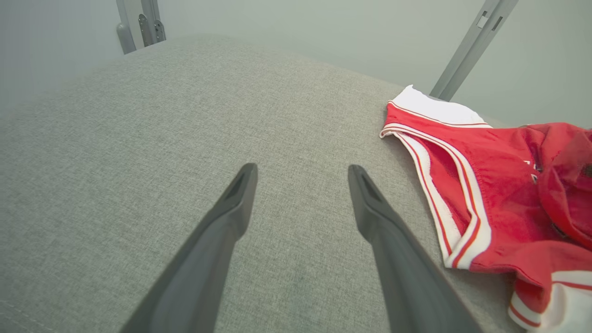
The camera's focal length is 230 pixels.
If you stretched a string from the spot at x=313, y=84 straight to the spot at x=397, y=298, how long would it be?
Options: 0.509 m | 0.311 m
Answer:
0.311 m
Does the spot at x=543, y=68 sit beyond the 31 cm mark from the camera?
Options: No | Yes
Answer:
Yes
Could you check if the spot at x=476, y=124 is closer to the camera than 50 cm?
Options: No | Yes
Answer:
Yes
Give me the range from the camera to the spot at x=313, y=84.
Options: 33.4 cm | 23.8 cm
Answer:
33.4 cm
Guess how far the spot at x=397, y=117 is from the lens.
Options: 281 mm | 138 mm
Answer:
281 mm
